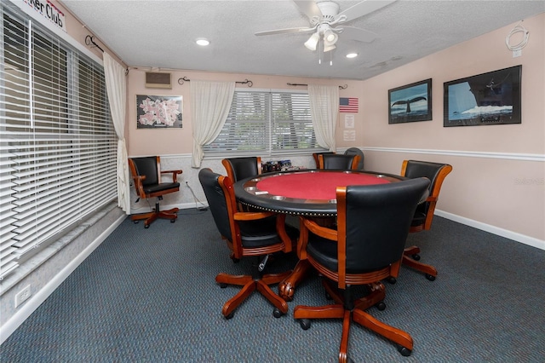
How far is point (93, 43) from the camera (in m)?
2.836
